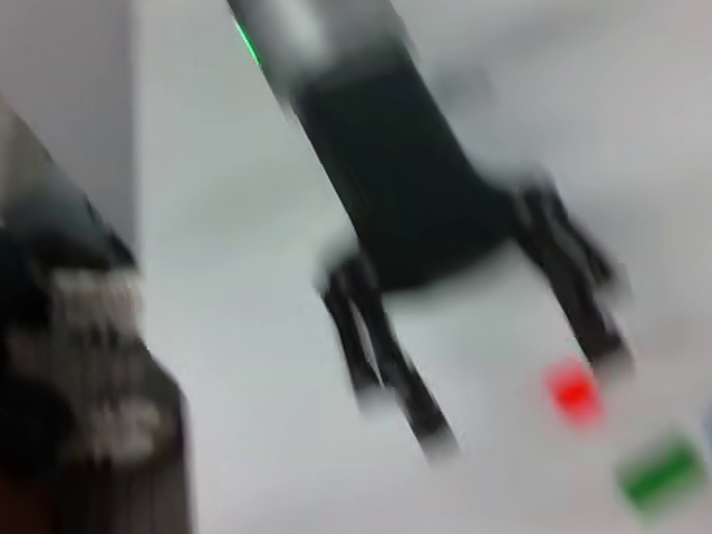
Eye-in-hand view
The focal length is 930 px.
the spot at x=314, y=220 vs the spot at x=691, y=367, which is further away The spot at x=314, y=220, I'd say.
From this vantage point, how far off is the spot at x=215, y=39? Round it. Roughly 26 inches.
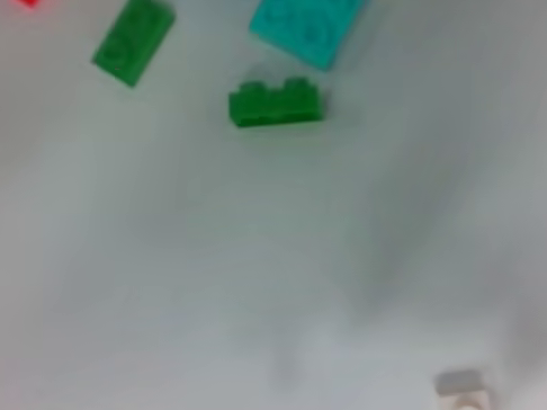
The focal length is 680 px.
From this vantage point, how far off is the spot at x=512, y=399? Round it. Roughly 9 inches.
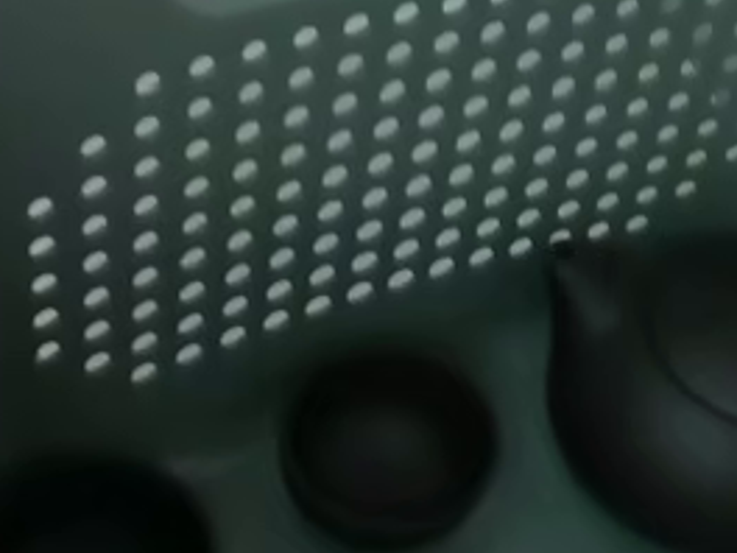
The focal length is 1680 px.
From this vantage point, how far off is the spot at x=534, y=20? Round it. Roughly 13 inches.
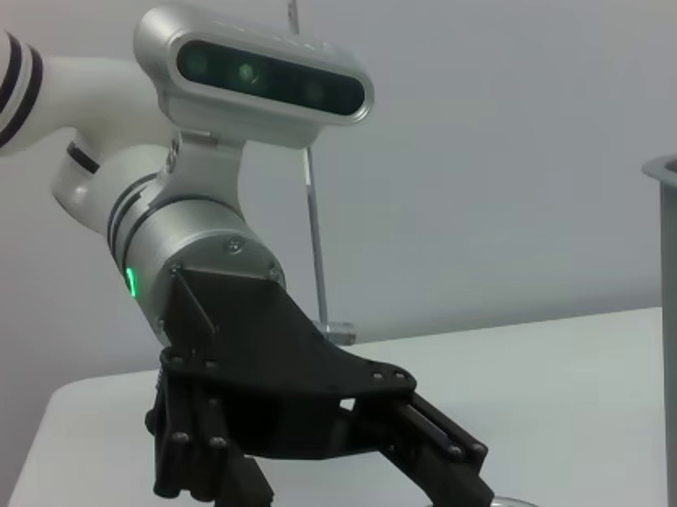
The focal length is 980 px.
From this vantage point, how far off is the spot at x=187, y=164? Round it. Roughly 16 inches.
